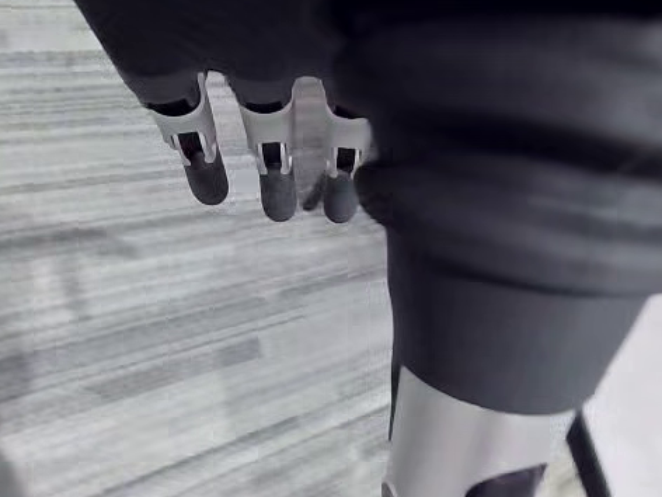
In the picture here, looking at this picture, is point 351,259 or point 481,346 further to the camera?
point 351,259

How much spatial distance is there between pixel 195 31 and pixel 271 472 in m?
0.59

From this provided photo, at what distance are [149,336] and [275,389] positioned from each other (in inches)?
7.09

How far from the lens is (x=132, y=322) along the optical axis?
0.55 metres

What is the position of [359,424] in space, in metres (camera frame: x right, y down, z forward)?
(0.043, 0.265, 0.619)

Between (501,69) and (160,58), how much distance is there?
8.6cm

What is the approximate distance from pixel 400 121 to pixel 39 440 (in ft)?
1.93

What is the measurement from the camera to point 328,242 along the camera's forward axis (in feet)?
2.25

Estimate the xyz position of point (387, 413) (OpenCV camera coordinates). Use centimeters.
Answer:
(8.9, 25.7, 64.0)

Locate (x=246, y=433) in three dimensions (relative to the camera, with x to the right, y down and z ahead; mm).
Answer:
(-113, 247, 560)

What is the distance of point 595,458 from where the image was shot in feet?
2.39

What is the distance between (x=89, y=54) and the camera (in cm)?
63.2

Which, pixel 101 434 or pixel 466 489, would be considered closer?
pixel 466 489

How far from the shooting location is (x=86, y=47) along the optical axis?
633 mm

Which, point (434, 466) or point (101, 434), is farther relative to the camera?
point (101, 434)

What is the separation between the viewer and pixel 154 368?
54.5 cm

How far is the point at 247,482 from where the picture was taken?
1.785ft

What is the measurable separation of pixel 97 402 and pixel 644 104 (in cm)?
59.7

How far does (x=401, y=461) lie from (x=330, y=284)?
23.71 inches

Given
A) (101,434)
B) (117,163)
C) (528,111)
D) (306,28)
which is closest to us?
(528,111)

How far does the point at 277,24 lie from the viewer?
7.1cm

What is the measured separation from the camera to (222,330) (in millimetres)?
588

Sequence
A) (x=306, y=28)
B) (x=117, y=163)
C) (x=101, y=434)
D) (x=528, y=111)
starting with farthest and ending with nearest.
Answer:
(x=117, y=163)
(x=101, y=434)
(x=306, y=28)
(x=528, y=111)
